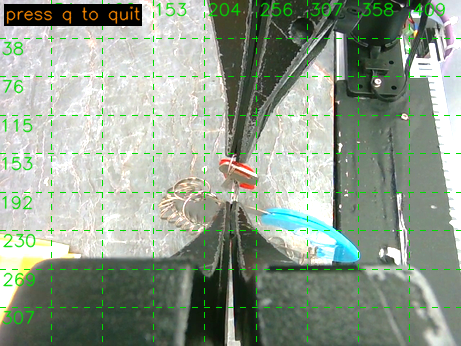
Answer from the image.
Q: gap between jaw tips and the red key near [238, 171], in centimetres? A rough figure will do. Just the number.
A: 2
